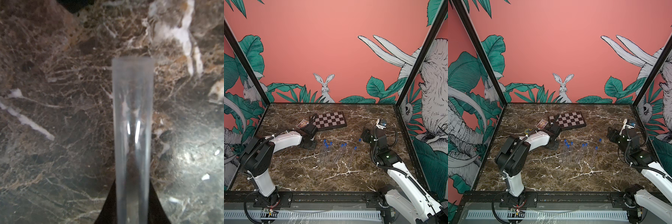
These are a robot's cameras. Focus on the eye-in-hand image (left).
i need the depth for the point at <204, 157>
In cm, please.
8.0 cm
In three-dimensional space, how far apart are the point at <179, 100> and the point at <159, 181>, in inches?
2.3 in
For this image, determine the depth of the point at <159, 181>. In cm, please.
9.1 cm
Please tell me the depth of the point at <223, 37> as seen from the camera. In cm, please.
6.6 cm
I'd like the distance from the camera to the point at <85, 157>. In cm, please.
10.1 cm
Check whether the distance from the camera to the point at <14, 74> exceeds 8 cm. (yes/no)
yes
